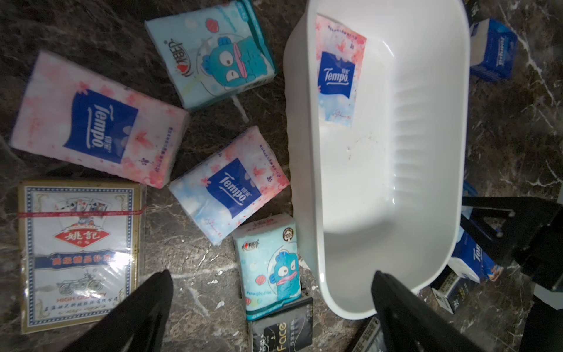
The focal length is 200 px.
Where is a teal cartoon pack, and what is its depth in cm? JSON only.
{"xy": [270, 265], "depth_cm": 16.1}
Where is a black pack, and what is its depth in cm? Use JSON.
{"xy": [281, 328], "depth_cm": 18.1}
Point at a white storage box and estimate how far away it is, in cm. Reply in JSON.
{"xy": [396, 183], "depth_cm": 23.6}
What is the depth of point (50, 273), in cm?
11.9
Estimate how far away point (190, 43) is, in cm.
12.5
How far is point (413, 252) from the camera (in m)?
0.203
